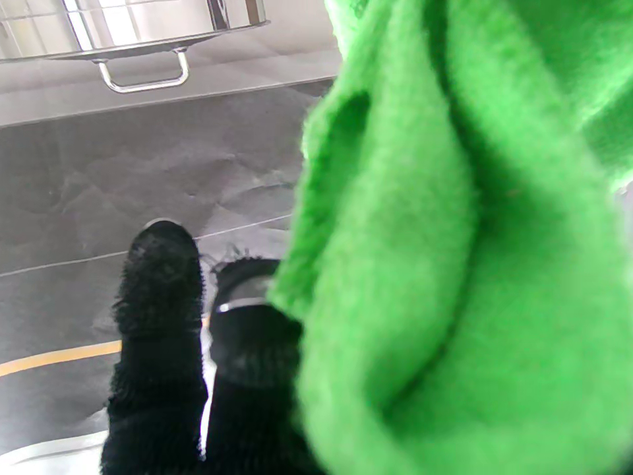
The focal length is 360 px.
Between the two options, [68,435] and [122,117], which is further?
[68,435]

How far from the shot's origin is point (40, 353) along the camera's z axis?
541 mm

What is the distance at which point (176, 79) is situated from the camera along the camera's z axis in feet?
1.348

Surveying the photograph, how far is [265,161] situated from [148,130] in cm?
13.8

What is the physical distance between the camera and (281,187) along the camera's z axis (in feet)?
1.644

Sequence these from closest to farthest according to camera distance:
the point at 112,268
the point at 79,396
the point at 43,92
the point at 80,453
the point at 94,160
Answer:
the point at 43,92
the point at 94,160
the point at 112,268
the point at 79,396
the point at 80,453

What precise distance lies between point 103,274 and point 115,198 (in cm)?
11.3

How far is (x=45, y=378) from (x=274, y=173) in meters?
0.469

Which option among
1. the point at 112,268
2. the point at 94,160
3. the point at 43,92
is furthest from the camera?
the point at 112,268

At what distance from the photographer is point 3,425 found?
1.913 ft

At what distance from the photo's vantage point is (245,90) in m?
0.430

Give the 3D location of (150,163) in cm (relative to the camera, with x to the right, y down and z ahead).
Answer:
(-19.9, -8.9, 44.8)

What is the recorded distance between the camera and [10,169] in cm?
42.1

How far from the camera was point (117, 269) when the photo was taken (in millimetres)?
503

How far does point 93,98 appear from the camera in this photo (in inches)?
15.98

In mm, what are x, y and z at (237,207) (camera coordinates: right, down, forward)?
(-107, -40, 498)

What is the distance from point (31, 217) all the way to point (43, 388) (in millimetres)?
294

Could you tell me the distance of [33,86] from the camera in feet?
1.282

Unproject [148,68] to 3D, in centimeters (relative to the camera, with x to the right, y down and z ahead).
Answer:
(-18.0, -18.2, 40.2)

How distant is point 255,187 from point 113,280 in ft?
0.762

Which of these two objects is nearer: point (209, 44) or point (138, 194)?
point (209, 44)

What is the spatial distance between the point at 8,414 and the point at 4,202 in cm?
36.5
